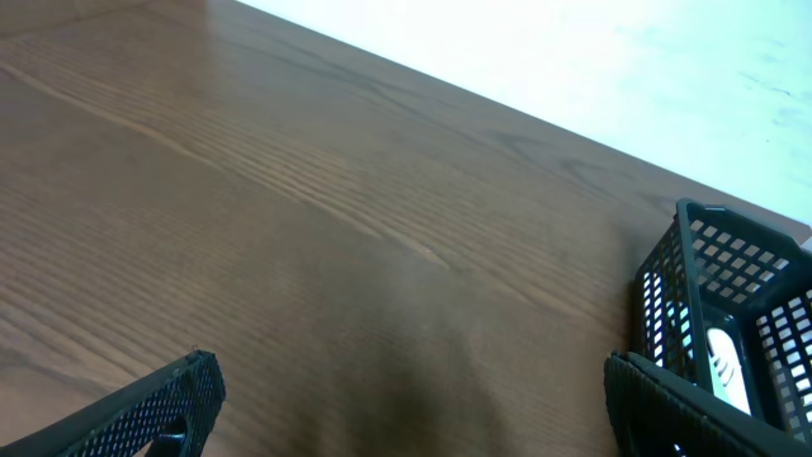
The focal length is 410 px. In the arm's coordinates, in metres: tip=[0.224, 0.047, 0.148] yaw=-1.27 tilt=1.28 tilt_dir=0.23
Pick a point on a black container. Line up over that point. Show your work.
Black container: pixel (723, 278)
Spot straight below the gripper: below the image
Gap right in the image ~ 0.321 m
Gap up in the image ~ 0.192 m
Image right, in the arm's axes = (cos(yaw), sin(yaw)) = (cos(-1.27), sin(-1.27)) = (0.296, -0.955)
Image up, in the arm's axes = (-sin(yaw), cos(yaw)) = (0.955, 0.296)
Move = gap right * image right + gap up * image up = 0.321 * (0.296, -0.955) + 0.192 * (0.955, 0.296) = (0.278, -0.250) m
Target = tip + move = (0.224, 0.047) + (0.278, -0.250) = (0.502, -0.203) m
Length of the move = sqrt(0.278**2 + (-0.250)**2) = 0.374 m
Already lined up (within 0.02 m)? 0.374 >= 0.02, so no
